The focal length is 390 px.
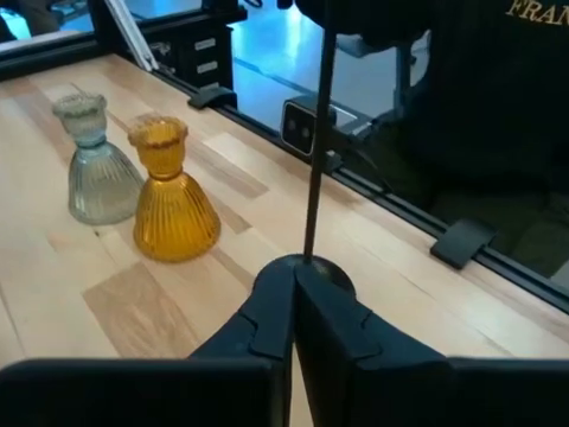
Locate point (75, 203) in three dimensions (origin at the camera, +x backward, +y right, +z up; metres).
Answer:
(-0.312, -0.177, 0.008)

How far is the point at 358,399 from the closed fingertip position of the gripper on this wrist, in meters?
0.054

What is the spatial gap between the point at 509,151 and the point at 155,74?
58.6 cm

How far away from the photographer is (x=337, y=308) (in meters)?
0.077

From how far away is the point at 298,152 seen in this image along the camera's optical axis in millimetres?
387

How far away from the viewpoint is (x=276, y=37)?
11.072 feet

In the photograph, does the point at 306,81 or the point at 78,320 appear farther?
the point at 306,81

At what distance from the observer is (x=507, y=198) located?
2.288ft

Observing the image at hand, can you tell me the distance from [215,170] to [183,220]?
10.8cm

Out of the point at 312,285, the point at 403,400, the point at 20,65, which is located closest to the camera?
the point at 403,400

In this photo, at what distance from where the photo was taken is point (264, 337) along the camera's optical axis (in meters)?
0.064

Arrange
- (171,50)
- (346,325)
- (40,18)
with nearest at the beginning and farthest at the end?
(346,325)
(171,50)
(40,18)

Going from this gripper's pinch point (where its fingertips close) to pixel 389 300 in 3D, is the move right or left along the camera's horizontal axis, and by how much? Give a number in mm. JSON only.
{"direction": "right", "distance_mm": 67}

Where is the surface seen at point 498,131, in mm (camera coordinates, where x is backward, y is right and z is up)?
(-660, 354, 137)

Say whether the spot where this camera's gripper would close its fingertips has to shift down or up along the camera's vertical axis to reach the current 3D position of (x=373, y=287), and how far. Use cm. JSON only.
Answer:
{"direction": "down", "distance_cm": 3.1}

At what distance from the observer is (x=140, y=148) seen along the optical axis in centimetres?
24.4

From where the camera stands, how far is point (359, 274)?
28.0 cm

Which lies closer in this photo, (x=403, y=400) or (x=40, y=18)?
(x=403, y=400)

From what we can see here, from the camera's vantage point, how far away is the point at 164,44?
68.0 cm

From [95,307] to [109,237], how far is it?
0.069 meters

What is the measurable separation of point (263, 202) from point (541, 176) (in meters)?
0.557

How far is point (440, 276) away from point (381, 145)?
1.847 ft

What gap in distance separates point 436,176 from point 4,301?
28.27 inches

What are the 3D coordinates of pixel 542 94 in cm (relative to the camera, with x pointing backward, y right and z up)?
(-59.4, 38.2, 17.7)

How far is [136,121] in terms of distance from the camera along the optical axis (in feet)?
1.478

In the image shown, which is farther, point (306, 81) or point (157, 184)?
point (306, 81)

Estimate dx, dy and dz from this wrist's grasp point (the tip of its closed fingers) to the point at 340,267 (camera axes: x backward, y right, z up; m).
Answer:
(-0.175, 0.038, -0.019)
